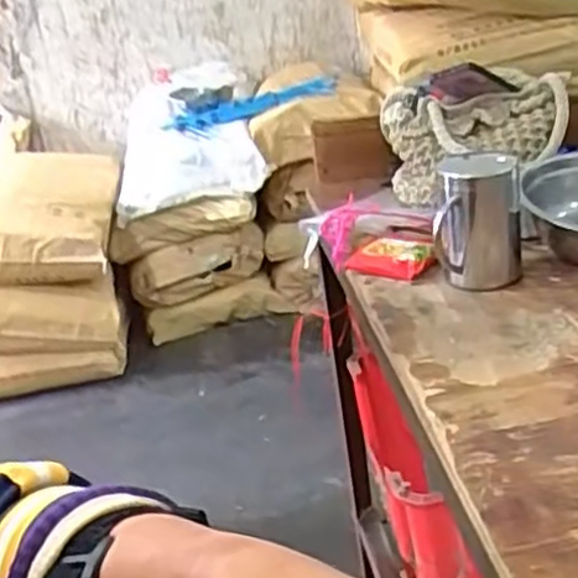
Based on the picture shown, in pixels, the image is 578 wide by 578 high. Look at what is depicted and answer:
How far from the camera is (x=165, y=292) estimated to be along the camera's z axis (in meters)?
2.925

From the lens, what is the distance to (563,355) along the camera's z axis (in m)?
0.680

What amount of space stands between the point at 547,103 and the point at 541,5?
1173 millimetres

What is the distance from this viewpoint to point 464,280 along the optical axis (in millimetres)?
830

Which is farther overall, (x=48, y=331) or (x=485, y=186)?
(x=48, y=331)

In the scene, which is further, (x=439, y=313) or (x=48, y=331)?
(x=48, y=331)

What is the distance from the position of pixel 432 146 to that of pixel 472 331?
15.28 inches

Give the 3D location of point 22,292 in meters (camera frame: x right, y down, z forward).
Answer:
(-0.750, 0.019, 2.543)

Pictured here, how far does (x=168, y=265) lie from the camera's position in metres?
2.897

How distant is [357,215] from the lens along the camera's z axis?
99.2 cm

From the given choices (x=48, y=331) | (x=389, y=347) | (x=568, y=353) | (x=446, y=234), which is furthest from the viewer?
(x=48, y=331)

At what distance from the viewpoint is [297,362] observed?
8.538 ft

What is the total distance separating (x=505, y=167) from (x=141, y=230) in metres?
2.210

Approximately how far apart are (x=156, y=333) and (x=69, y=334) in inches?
16.05

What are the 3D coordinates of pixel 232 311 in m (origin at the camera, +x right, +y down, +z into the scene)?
(-0.187, 0.081, 2.918)

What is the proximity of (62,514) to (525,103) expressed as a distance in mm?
914

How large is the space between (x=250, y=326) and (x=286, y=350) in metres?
0.340

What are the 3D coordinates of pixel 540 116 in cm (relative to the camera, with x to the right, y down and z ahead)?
(32.4, -22.2, 105.6)

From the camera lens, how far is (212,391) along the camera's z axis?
2614mm

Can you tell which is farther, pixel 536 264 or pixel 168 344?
pixel 168 344

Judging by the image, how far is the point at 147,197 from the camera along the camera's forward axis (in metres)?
2.790

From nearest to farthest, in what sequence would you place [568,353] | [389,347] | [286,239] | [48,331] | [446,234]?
1. [568,353]
2. [389,347]
3. [446,234]
4. [48,331]
5. [286,239]

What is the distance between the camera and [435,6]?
231.1 centimetres
